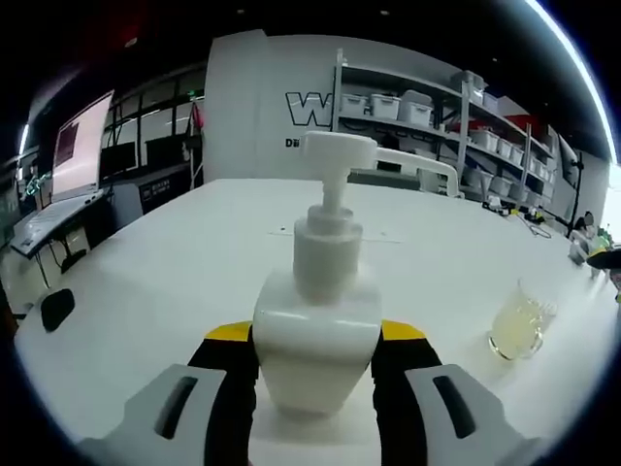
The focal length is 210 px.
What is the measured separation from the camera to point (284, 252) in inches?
14.50

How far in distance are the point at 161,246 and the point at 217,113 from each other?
2.57 metres

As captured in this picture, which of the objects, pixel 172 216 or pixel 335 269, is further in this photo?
pixel 172 216

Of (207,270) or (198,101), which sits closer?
(207,270)

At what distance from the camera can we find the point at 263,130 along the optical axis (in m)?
2.28

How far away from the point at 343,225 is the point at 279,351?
0.220ft

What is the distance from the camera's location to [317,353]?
0.279 feet

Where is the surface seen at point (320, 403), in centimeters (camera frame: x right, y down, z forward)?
(0.4, 12.8, 11.6)

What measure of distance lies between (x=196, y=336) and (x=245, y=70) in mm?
2903

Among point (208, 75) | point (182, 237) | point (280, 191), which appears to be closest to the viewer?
point (182, 237)

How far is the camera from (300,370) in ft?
0.30

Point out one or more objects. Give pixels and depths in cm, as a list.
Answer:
- white tabletop [175,262]: 30.5 cm
- pump bottle [318,325]: 8.7 cm

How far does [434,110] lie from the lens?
1.92 metres

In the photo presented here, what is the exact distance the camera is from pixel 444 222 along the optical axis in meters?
0.58

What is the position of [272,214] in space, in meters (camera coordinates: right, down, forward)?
(-0.117, -0.053, 0.545)

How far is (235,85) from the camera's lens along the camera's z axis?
6.524 ft

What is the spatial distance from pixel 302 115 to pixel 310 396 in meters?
2.63

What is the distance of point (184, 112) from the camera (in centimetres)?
220.7
